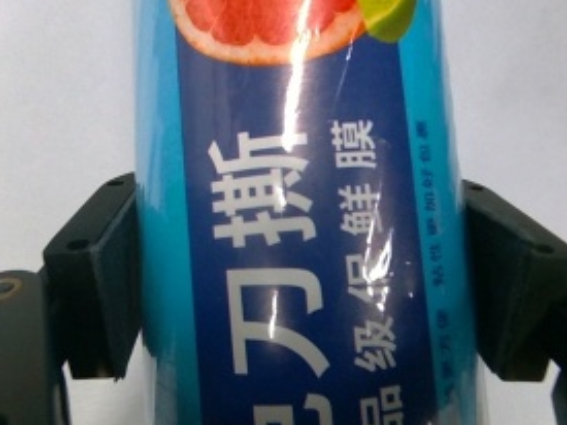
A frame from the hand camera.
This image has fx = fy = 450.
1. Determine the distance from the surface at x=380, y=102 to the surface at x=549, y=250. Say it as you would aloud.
Thirty-eight millimetres
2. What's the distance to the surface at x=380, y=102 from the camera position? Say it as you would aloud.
Seventy-five millimetres
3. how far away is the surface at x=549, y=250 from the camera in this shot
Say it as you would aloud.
Seventy-seven millimetres
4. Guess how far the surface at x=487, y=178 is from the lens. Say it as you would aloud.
One hundred seventy-six millimetres
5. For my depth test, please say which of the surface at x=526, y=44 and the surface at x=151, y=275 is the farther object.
The surface at x=526, y=44
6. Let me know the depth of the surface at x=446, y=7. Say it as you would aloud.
One hundred eighty-two millimetres
